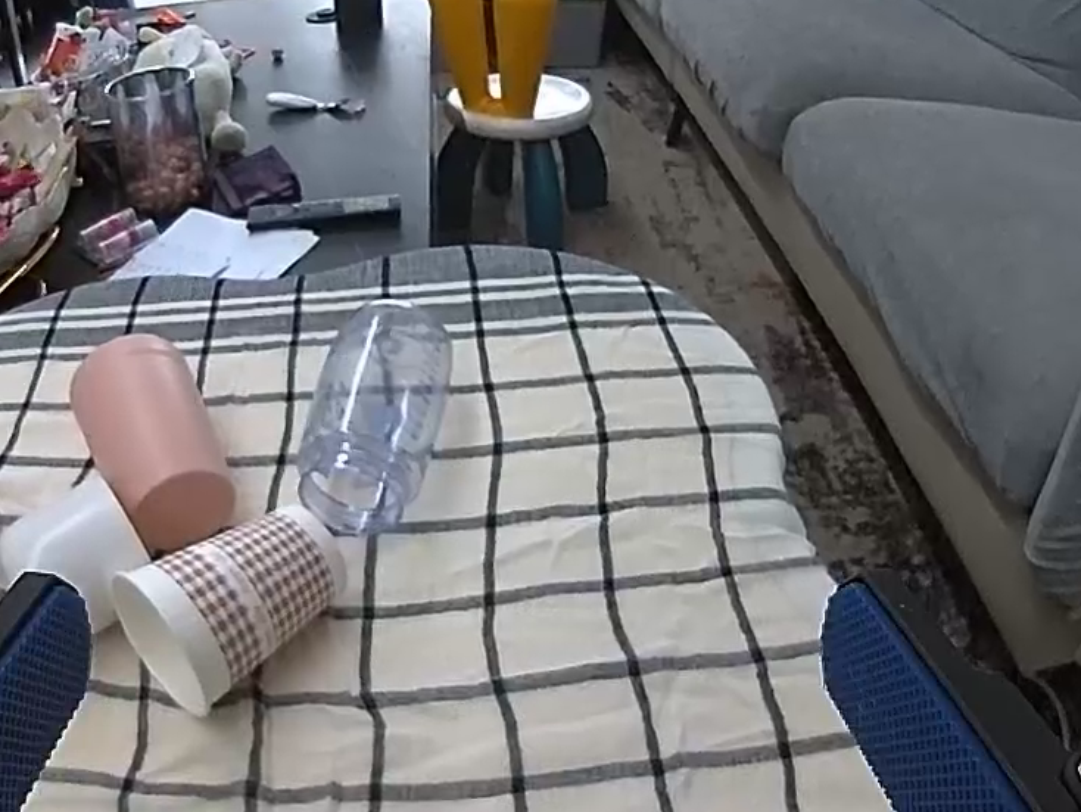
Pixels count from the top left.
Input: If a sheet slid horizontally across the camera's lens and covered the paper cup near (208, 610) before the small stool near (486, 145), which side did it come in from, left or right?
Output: Left
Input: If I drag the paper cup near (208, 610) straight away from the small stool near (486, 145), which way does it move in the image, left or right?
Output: Left
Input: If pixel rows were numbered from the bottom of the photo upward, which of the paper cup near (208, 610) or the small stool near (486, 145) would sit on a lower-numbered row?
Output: The paper cup
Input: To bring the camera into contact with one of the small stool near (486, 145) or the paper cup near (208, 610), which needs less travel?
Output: The paper cup
